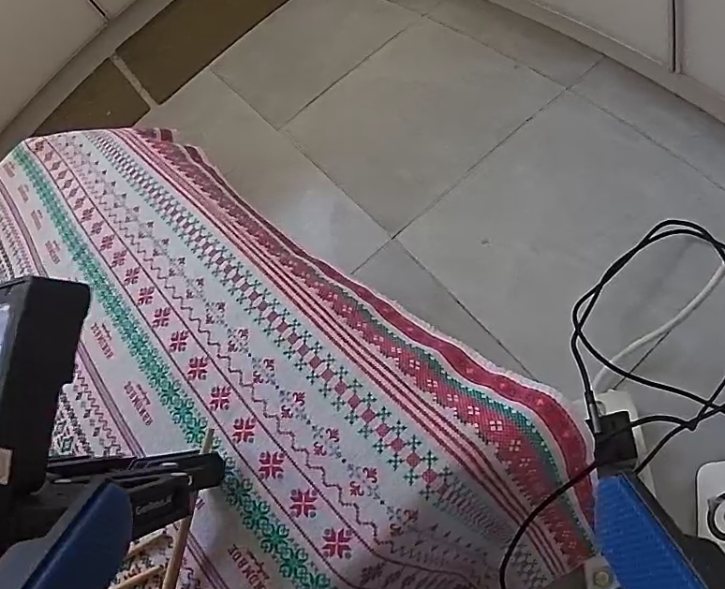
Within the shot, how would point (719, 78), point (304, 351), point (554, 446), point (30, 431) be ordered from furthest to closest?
point (719, 78) → point (304, 351) → point (554, 446) → point (30, 431)

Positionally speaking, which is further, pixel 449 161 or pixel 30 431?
pixel 449 161

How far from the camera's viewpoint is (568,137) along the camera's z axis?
2.083 ft

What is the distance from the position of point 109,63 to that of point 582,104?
1087 mm

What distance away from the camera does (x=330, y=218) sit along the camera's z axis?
718 millimetres

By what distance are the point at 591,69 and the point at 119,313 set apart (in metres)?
0.62

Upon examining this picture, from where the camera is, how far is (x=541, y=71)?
0.69m

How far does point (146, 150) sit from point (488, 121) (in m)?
0.41

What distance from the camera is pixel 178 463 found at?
0.926 ft

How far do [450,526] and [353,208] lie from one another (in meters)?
0.48

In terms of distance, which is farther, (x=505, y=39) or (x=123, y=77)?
(x=123, y=77)

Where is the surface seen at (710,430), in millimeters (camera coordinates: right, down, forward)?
(310, 118, 436)

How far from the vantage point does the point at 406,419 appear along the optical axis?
0.929 feet

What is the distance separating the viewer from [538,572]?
1.365ft

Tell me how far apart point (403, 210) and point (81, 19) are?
3.216 ft

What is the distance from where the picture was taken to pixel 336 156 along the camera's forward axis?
76.1cm

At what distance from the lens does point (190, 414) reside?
337 millimetres

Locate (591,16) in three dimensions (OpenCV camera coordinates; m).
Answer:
(0.259, -0.320, 0.566)

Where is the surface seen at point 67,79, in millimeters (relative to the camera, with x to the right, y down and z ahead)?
(-703, -523, 1186)

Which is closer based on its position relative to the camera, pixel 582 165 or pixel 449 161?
pixel 582 165

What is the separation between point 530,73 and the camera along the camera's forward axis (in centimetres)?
69.9

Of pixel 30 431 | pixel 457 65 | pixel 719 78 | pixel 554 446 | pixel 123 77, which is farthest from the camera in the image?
pixel 123 77

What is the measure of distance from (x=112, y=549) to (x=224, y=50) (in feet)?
3.53
